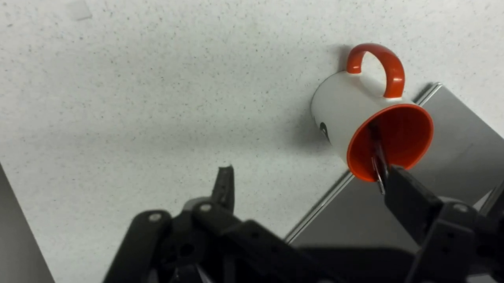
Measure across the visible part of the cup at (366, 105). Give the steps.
Physical span ≈ 12.1 cm
Opposite edges: (342, 71), (411, 166)
Apparent span = √((411 − 342)² + (166 − 71)²) = 117 px
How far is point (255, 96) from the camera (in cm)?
32.5
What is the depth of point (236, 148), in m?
0.357
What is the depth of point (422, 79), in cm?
34.6
